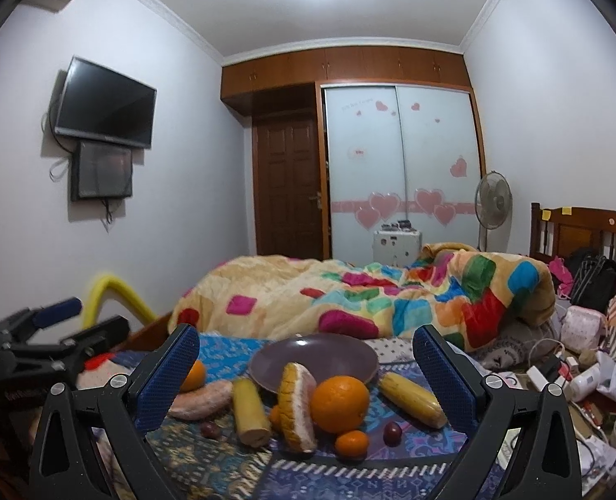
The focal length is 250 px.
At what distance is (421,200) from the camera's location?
2.077 meters

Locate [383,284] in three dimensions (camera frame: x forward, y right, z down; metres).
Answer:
(1.057, 0.323, 0.148)

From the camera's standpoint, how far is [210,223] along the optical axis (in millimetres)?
2255

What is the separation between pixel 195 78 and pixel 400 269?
2.281 metres

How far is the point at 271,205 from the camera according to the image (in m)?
2.996

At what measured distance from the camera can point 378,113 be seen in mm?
2040

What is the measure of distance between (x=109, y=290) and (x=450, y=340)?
1.545 meters

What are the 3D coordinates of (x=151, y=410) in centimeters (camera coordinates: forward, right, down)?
(6.3, -5.4, 5.5)

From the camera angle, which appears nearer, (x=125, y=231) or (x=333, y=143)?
(x=125, y=231)

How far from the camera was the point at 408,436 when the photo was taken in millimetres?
209

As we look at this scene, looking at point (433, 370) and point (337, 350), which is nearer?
point (433, 370)

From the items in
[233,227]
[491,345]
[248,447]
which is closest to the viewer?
[248,447]

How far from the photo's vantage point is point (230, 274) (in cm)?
93.0

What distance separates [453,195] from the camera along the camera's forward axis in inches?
78.58

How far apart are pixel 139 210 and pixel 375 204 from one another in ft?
6.123

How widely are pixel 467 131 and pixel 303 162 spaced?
1.828 metres

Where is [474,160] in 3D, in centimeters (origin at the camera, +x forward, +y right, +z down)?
(190.0, 154.6, -84.8)

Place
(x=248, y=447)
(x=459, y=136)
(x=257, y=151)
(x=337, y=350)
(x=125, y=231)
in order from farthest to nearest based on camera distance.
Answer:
(x=257, y=151) > (x=459, y=136) > (x=125, y=231) > (x=337, y=350) > (x=248, y=447)

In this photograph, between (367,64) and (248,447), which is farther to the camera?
(367,64)

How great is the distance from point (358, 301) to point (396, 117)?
195.6 cm

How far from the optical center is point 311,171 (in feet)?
9.302

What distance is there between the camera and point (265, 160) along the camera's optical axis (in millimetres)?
2928

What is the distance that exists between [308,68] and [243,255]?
7.235ft
